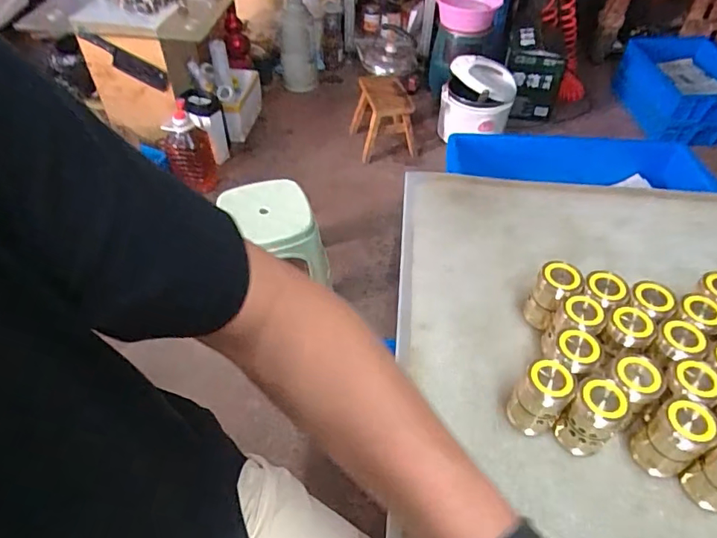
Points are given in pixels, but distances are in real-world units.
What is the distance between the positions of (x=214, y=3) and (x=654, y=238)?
5.954 ft

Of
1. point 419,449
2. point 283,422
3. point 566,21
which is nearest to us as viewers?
point 419,449

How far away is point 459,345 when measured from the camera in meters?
0.473

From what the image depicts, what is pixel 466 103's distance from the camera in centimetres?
192.7

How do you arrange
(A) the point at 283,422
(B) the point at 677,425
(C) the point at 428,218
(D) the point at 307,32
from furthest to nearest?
(D) the point at 307,32 → (A) the point at 283,422 → (C) the point at 428,218 → (B) the point at 677,425

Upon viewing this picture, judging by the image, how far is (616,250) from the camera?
1.821 feet

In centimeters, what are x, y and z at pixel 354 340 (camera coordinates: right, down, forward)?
(-0.3, 4.6, 32.2)

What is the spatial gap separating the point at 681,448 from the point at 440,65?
2.133m

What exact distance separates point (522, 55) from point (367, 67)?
0.653m

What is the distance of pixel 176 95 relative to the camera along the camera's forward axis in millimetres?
1725

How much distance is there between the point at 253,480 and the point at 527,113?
2142 mm

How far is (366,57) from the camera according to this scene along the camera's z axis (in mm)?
2272

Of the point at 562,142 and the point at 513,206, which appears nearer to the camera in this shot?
the point at 513,206

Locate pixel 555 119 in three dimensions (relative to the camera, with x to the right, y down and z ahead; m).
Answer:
(0.887, -0.671, 2.248)

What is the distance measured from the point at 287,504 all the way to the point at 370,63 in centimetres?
210.4

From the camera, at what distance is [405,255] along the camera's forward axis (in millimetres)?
577

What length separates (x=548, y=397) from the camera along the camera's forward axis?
37.4 centimetres

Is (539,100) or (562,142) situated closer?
(562,142)

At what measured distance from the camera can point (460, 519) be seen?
0.829ft

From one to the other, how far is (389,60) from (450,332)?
189.3 cm

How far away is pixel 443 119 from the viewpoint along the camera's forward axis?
1961mm

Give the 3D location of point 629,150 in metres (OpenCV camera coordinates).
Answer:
(0.558, -0.244, 1.028)

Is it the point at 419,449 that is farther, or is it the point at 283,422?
the point at 283,422
